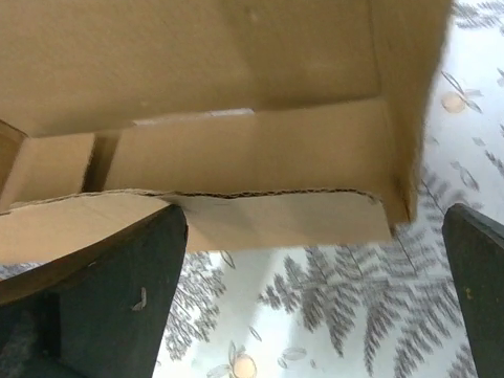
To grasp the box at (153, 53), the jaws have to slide left.
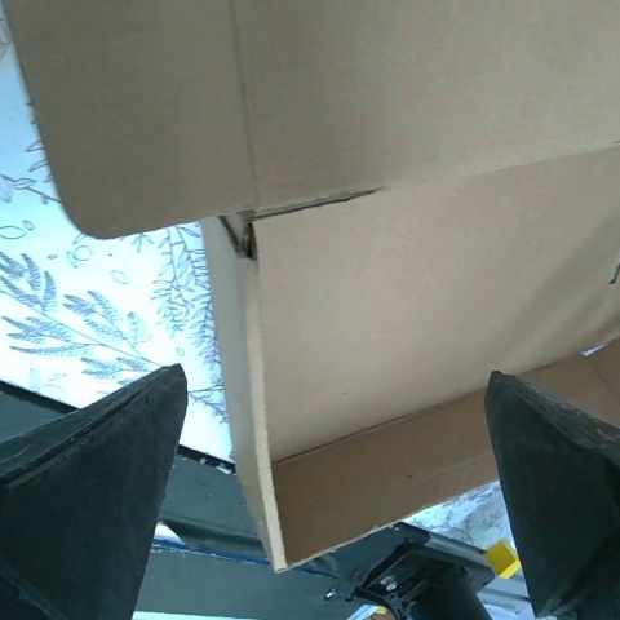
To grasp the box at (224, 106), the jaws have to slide left.
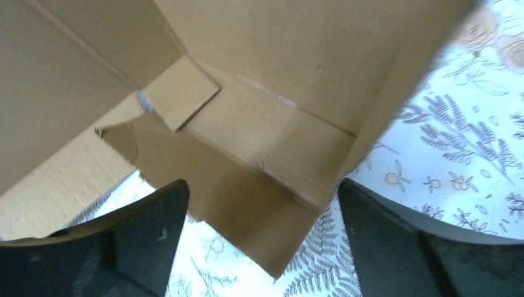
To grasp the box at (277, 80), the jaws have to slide right.
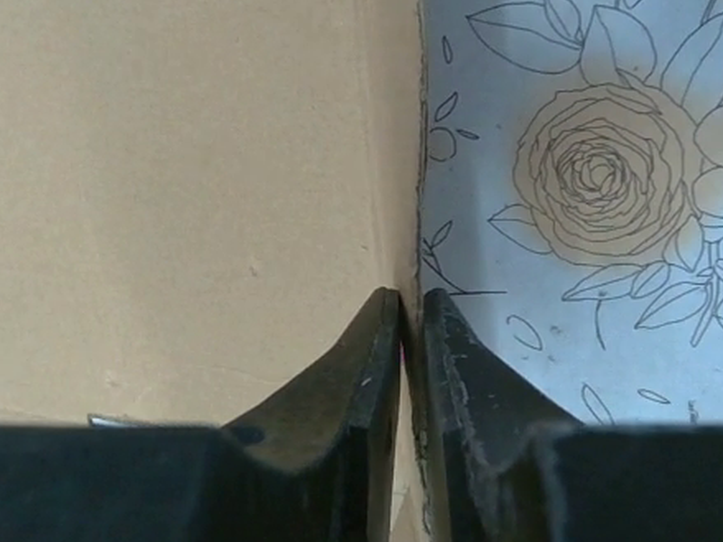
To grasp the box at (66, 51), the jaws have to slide left.
